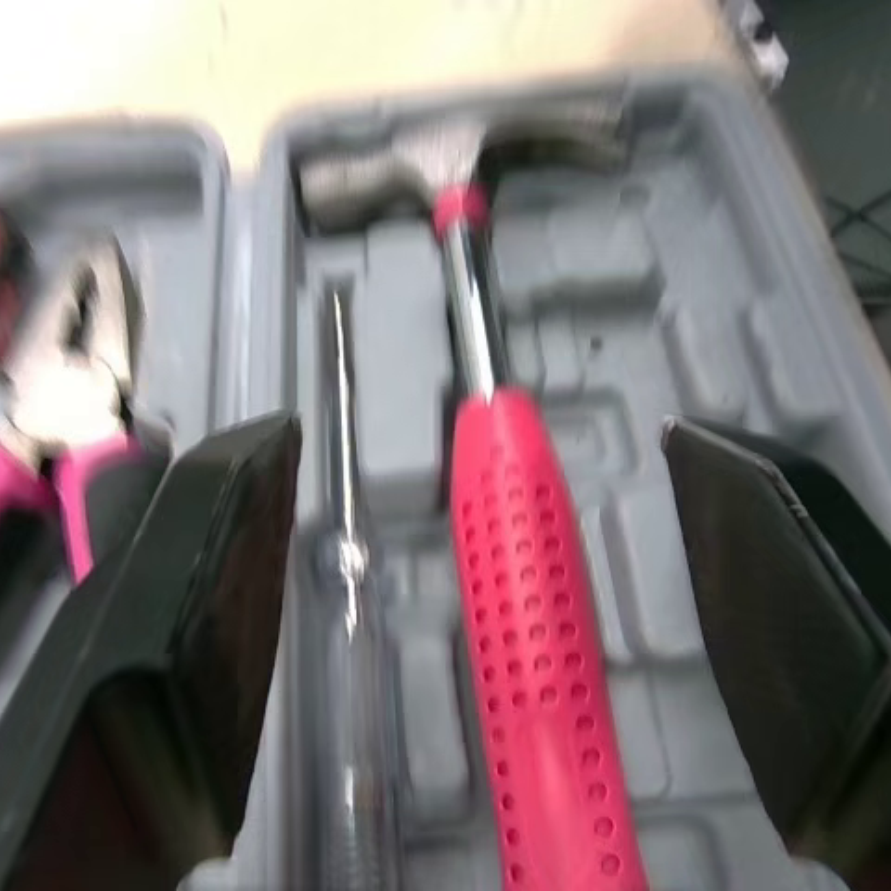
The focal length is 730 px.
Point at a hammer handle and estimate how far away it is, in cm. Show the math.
Pixel: (528, 611)
Edges: (470, 653), (598, 634)
Apparent size = √((598 - 470)² + (653 - 634)²) = 129 px
Actual size ≈ 2.0 cm
Distance from the camera = focal length · actual size / apparent size = 730 · 2.0 / 129 = 11.3 cm
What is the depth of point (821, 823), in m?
0.064
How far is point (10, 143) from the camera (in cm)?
16.3
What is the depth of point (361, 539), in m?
0.131
